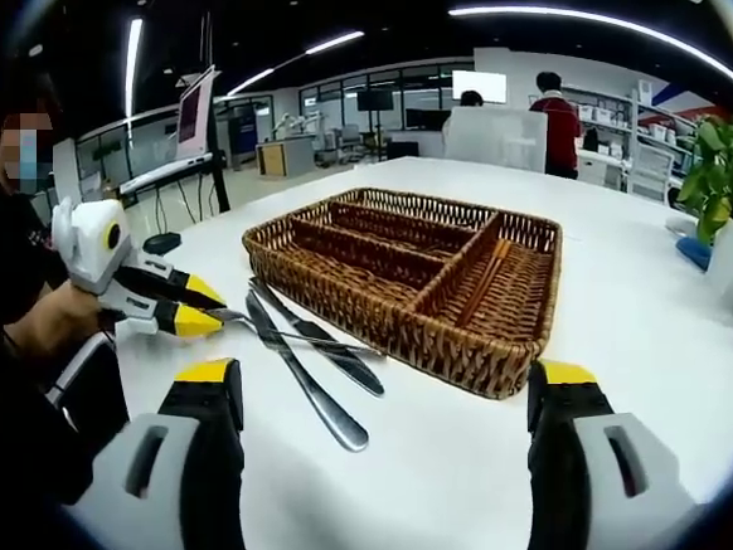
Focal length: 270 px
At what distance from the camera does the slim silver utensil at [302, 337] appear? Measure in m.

0.233 m

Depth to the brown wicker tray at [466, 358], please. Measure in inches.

6.4 in

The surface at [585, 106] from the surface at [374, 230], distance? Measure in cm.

452.1 cm

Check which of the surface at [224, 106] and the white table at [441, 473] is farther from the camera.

the surface at [224, 106]

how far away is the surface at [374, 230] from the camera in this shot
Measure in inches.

15.6 in

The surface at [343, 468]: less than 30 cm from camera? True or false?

true

